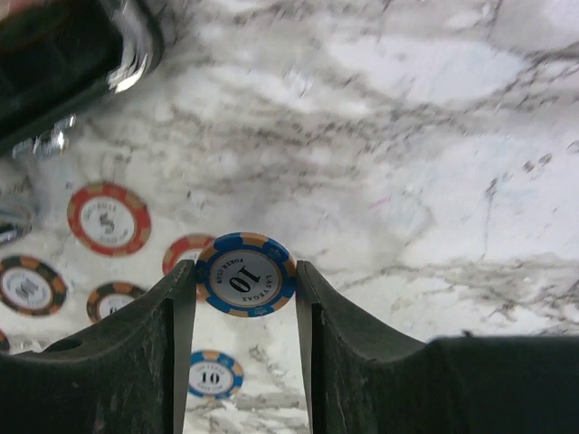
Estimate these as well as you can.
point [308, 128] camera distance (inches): 7
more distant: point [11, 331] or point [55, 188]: point [11, 331]
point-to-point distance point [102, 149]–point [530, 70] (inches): 7
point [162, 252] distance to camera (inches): 8
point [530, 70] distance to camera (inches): 6
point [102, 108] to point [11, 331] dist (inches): 6
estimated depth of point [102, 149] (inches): 7
